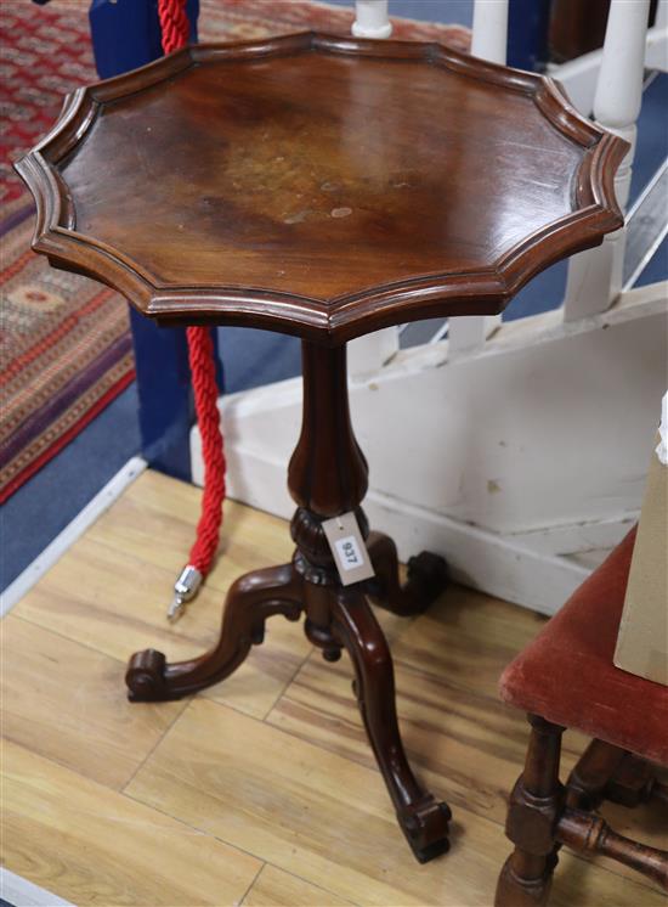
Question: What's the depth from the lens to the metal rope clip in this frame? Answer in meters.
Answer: Approx. 2.3 m

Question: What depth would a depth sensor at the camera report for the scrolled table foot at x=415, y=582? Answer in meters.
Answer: Approx. 2.3 m

